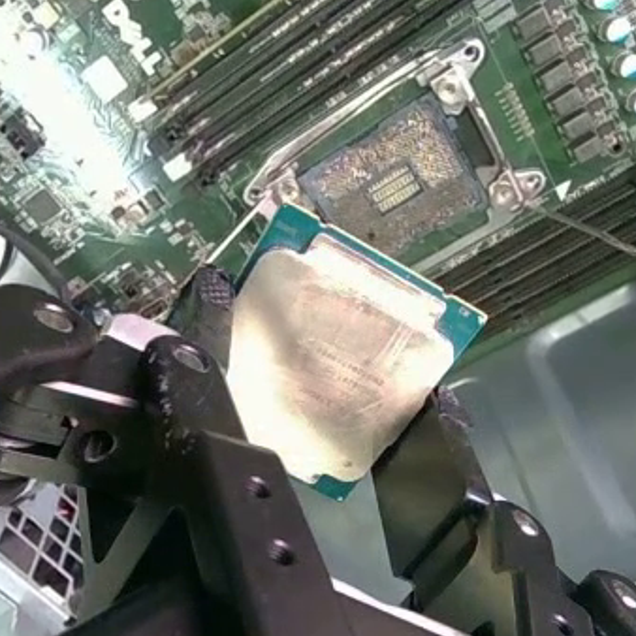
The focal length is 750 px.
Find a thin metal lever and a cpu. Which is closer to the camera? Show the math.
Thin metal lever: pixel (595, 230), depth ≈ 29.9 cm
Cpu: pixel (358, 339), depth ≈ 14.0 cm
Comparison: 14.0 < 29.9
Answer: cpu
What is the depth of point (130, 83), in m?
0.274
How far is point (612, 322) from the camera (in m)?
0.314
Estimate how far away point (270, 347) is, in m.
0.141
